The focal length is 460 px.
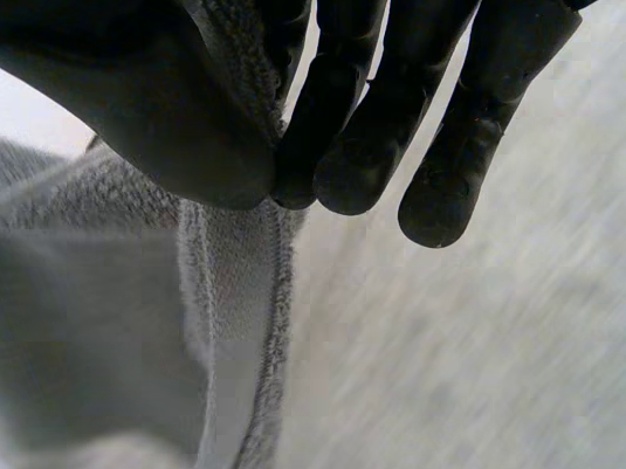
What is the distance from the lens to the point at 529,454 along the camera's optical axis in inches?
19.03

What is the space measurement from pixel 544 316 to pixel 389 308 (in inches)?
6.92

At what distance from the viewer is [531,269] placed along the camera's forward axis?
0.556 m

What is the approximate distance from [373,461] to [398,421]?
53 millimetres

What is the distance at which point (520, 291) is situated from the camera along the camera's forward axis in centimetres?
55.0

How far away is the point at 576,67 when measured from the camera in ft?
2.096

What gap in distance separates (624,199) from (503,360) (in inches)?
9.35

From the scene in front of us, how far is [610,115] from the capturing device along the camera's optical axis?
0.599m

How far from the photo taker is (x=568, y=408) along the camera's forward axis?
1.605 ft

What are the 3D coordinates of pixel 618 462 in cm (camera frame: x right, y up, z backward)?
(29.8, -22.3, -45.9)

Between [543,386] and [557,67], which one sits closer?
[543,386]

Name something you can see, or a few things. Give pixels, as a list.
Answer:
- towel (234, 319)

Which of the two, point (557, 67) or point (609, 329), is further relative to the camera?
point (557, 67)

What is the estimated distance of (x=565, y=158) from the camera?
59.6 centimetres

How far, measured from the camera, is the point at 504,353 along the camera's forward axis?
52.9cm

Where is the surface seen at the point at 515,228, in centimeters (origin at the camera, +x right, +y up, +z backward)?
(24.9, 0.7, -58.2)

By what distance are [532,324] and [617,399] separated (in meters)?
0.104
